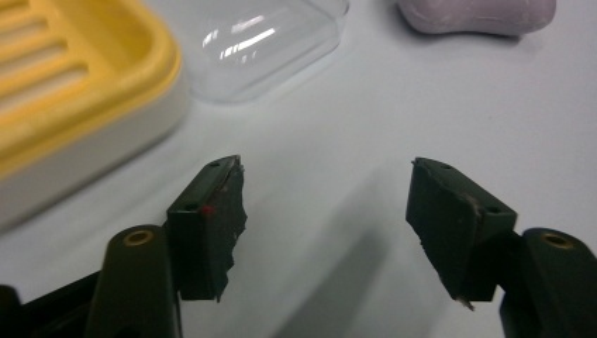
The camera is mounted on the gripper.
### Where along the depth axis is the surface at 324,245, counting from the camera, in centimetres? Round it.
12 centimetres

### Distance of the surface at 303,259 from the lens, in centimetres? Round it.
11 centimetres

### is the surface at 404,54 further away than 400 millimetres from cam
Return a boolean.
False

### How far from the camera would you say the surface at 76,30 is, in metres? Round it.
0.14 metres

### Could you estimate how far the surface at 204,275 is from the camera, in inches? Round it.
3 inches

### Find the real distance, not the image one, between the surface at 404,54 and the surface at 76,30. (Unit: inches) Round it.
7 inches

